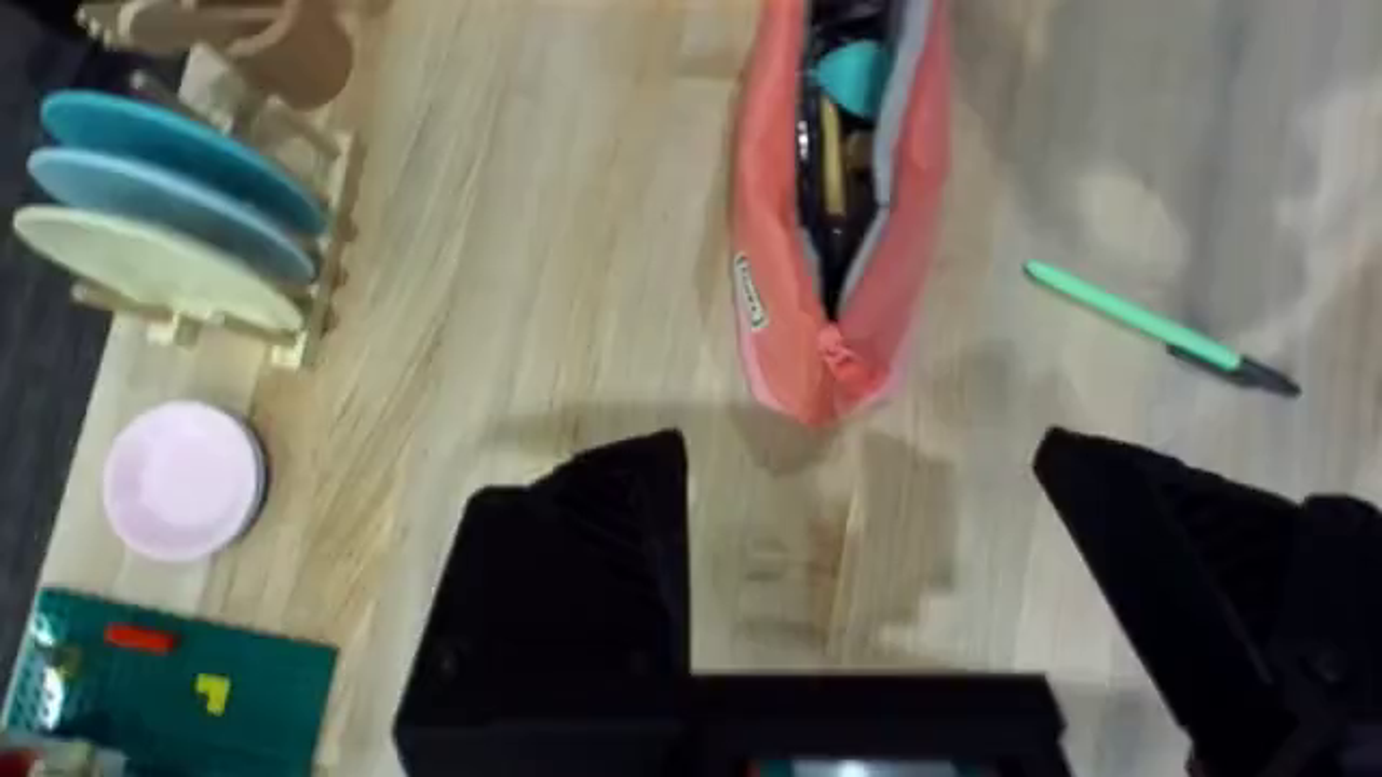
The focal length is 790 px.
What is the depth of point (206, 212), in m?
0.321
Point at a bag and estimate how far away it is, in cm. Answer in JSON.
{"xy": [800, 333], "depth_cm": 33.2}
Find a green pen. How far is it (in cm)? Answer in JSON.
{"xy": [1193, 346], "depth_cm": 39.4}
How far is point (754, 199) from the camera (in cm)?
33.0
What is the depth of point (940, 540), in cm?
39.7
